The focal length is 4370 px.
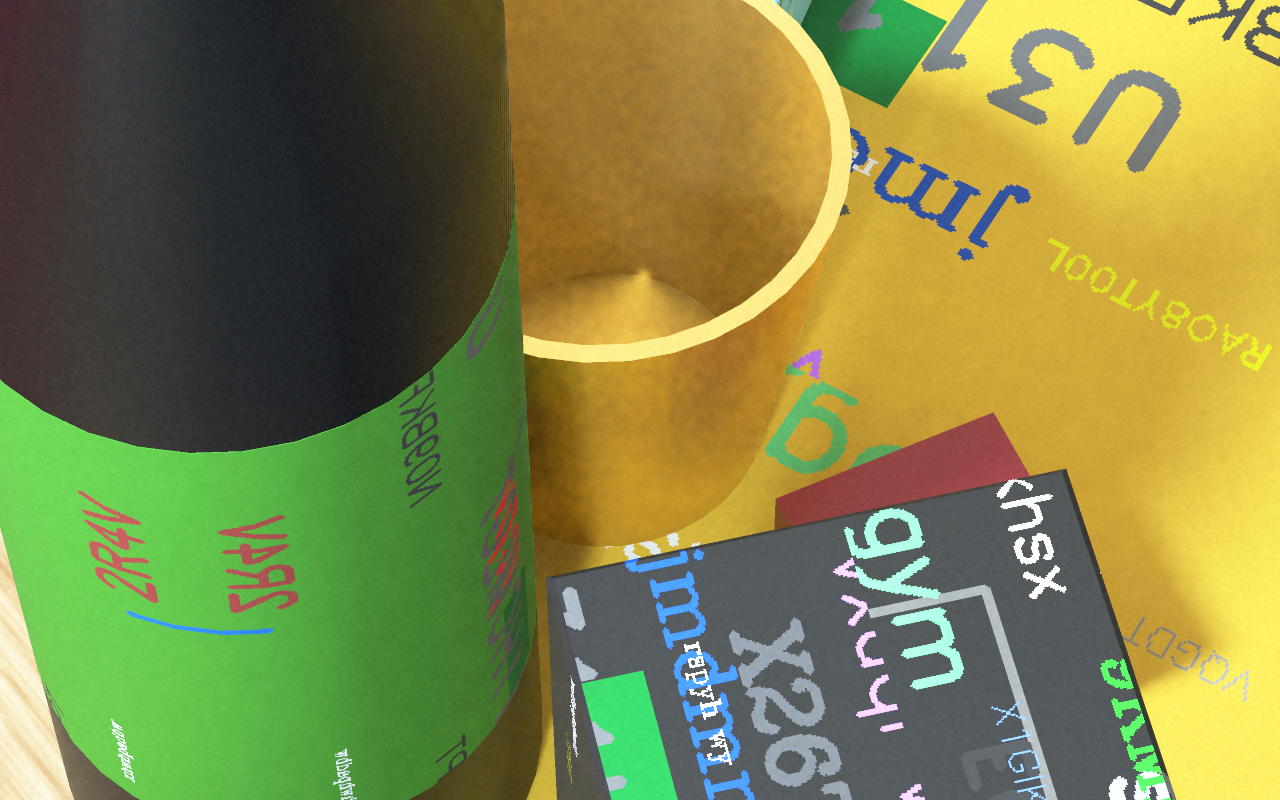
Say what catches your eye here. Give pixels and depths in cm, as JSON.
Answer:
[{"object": "cup", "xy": [662, 241], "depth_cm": 72.6}]

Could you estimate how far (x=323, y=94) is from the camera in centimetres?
50.5

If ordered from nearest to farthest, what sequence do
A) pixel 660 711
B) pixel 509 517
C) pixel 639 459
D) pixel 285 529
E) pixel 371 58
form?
pixel 660 711 → pixel 371 58 → pixel 285 529 → pixel 509 517 → pixel 639 459

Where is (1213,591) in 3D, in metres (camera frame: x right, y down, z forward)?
(0.093, 0.031, 0.707)

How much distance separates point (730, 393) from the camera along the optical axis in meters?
0.669

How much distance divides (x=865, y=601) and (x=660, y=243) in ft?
0.825

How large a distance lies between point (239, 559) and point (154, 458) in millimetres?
27

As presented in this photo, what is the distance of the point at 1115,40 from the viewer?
0.764 metres

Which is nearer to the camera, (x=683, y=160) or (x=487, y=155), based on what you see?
(x=487, y=155)

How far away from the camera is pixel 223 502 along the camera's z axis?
556mm

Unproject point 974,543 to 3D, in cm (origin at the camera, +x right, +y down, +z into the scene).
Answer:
(3.7, 1.6, 48.4)

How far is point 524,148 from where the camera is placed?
2.321 ft

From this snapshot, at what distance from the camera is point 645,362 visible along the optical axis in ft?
2.109

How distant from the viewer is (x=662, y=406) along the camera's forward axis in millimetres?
660

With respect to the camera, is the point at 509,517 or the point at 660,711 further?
the point at 509,517

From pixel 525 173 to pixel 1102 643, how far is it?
252 millimetres

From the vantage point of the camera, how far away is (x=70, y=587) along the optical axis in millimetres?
592

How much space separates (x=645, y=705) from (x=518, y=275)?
0.117 meters
